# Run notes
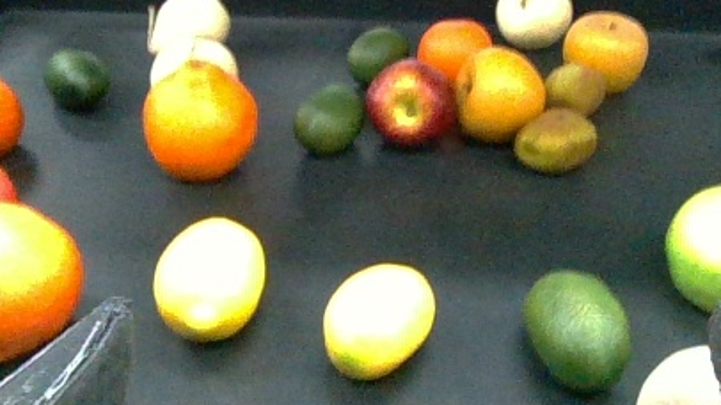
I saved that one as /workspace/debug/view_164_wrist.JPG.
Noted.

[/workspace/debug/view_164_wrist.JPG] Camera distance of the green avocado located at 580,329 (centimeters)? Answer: approximately 40.4 cm
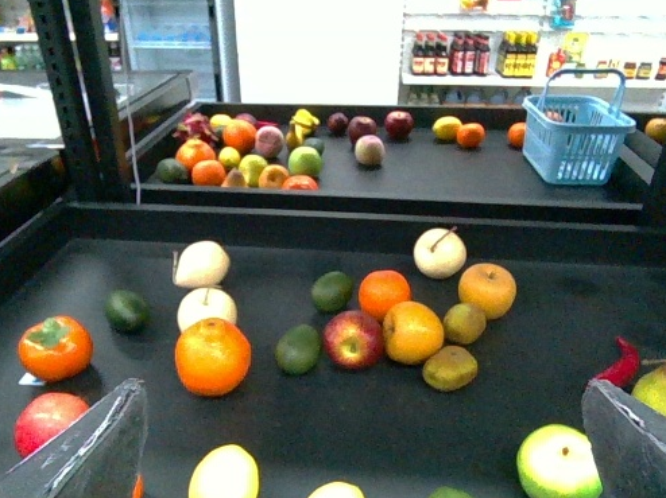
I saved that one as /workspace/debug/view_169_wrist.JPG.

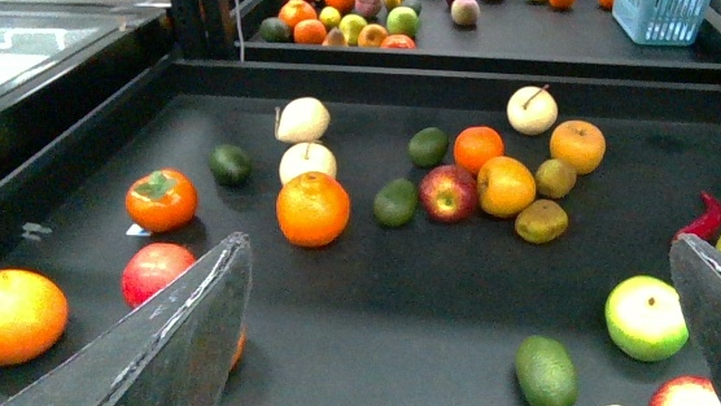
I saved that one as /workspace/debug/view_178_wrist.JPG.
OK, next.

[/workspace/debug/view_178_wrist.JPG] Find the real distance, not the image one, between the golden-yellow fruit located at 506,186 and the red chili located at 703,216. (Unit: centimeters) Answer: approximately 28.1 cm
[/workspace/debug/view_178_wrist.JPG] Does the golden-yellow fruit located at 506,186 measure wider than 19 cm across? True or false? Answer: false
